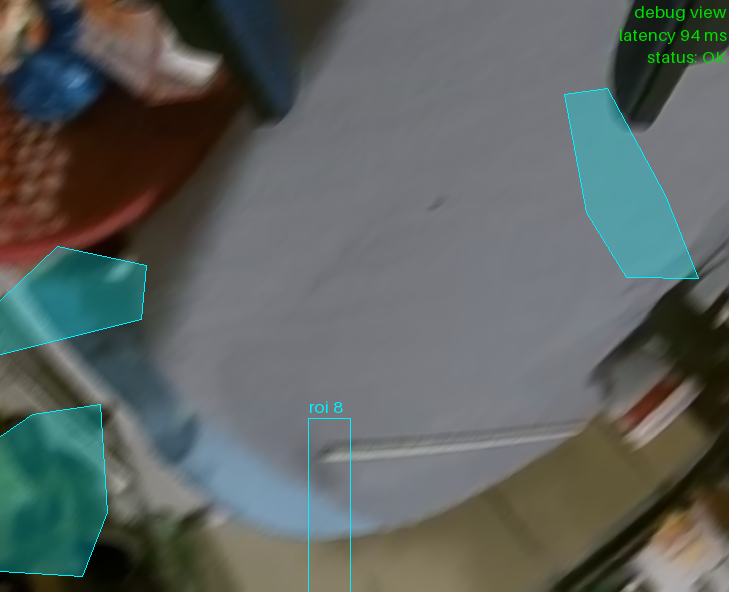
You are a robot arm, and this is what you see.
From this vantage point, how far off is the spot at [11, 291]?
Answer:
94.4 cm
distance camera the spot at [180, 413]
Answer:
38.5 cm
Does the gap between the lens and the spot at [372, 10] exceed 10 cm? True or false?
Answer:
true
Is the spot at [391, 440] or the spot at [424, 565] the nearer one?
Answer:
the spot at [391, 440]
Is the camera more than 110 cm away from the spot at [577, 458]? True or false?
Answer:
true
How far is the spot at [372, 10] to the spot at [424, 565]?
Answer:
159.6 cm
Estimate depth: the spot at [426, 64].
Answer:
29.0 cm
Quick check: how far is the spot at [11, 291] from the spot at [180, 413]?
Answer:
74.6 cm
